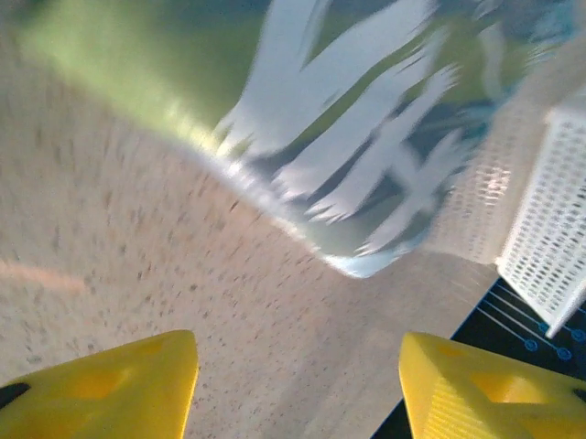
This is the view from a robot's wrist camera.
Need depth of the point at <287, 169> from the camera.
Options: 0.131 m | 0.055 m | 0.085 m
0.131 m
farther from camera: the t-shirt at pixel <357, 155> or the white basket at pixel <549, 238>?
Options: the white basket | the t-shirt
the white basket
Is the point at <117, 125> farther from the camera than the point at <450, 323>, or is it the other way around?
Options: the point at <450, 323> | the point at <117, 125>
the point at <450, 323>
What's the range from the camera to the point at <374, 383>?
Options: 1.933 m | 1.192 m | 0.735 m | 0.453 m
0.453 m
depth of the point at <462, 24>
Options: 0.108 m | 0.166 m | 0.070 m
0.166 m
